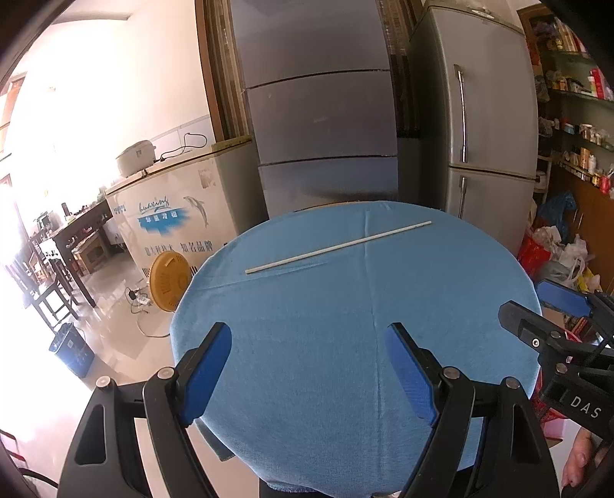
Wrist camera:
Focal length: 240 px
closer to camera: the point at x=338, y=440 or the point at x=340, y=240?
Options: the point at x=340, y=240 | the point at x=338, y=440
the point at x=338, y=440
Does the point at x=276, y=72 appear closer to the camera than the point at x=378, y=313 in this picture?
Options: No | Yes
No
distance from camera to the point at x=275, y=71?
Options: 64.1 centimetres | 99.3 centimetres
64.1 centimetres
Let me know the depth of the point at x=215, y=90.
Options: 58.4 centimetres | 123.3 centimetres
123.3 centimetres
Where along the depth axis is the point at x=416, y=185, counting from the camera?
Options: 138.0 centimetres | 214.6 centimetres
138.0 centimetres
